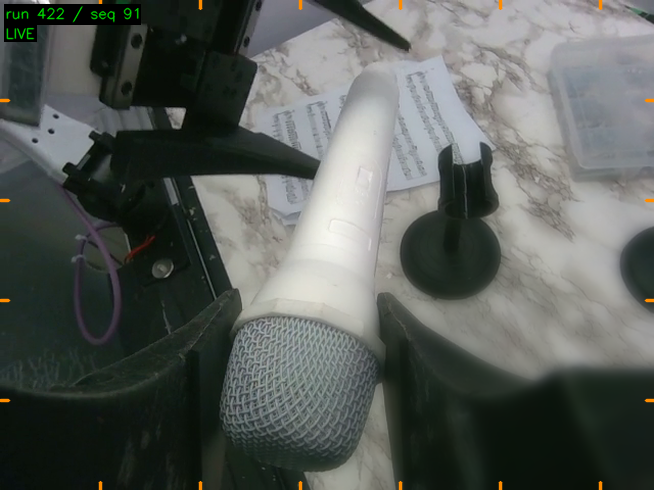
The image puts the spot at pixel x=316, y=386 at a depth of 0.098 m.
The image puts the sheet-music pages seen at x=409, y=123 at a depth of 0.566 m.
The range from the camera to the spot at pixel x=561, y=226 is 0.460 m.
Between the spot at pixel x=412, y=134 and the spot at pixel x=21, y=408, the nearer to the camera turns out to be the spot at pixel x=21, y=408.
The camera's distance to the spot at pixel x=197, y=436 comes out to 0.095 m.
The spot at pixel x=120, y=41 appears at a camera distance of 0.158 m.
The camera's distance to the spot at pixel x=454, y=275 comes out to 0.439 m.
